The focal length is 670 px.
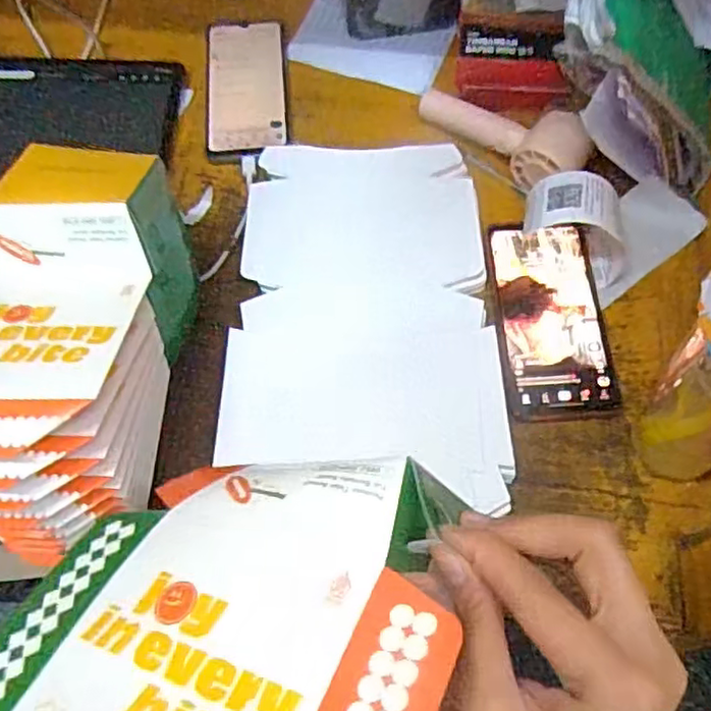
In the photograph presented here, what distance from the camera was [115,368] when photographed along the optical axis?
0.384 metres

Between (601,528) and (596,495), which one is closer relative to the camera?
(601,528)

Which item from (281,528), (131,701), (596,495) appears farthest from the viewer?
(596,495)

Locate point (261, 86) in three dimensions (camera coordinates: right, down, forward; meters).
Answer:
(-0.087, -0.248, 0.620)

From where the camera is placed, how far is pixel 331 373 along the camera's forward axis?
50.6 centimetres

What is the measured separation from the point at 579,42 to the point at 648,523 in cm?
32.7

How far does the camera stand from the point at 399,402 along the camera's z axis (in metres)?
0.492

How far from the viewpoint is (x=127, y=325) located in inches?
15.58

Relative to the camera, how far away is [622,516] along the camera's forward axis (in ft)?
1.485

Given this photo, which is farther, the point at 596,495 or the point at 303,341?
the point at 303,341

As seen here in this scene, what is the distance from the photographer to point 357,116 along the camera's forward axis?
0.615m

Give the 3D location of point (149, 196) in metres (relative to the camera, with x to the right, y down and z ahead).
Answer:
(-0.135, -0.104, 0.442)

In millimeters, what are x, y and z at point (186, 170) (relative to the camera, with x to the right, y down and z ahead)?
(-148, -162, 592)

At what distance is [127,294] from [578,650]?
0.319 m

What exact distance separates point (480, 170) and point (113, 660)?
1.530 ft

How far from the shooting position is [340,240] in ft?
1.789

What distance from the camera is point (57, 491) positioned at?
1.228ft

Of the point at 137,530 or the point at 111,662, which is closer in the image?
the point at 111,662

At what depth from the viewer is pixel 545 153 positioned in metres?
0.537

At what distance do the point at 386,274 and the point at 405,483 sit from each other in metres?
0.290

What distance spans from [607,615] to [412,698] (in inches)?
2.97

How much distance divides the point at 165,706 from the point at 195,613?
0.107ft

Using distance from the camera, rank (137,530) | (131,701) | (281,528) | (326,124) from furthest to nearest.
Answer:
(326,124) → (137,530) → (281,528) → (131,701)
